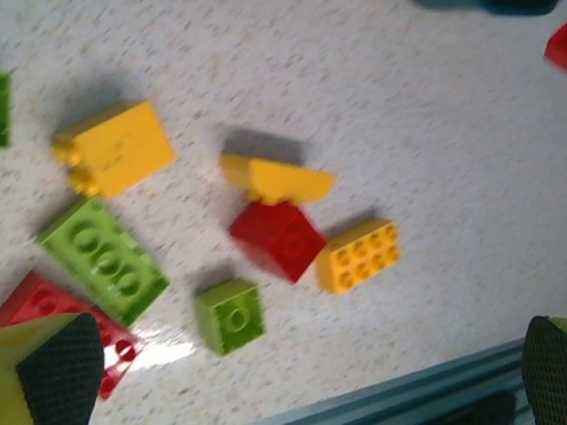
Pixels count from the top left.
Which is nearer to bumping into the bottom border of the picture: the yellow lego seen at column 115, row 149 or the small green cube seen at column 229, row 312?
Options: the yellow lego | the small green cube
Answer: the small green cube
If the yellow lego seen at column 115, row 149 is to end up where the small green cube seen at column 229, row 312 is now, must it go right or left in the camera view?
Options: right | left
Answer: right
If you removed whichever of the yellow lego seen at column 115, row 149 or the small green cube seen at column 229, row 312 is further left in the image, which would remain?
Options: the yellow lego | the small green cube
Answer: the small green cube
